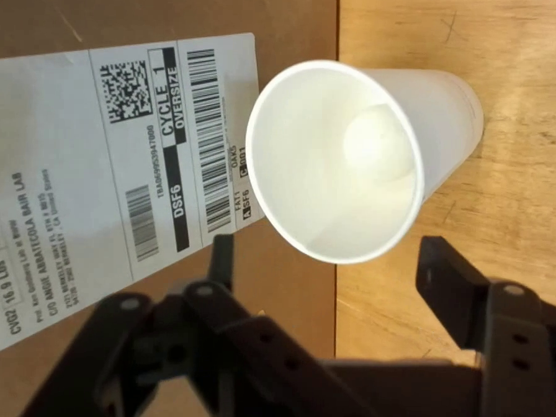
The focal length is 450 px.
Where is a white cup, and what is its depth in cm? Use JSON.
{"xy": [362, 135], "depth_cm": 25.9}
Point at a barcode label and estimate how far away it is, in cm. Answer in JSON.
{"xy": [139, 198], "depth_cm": 19.9}
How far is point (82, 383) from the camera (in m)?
0.087
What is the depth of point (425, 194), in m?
0.173
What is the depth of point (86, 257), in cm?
18.7
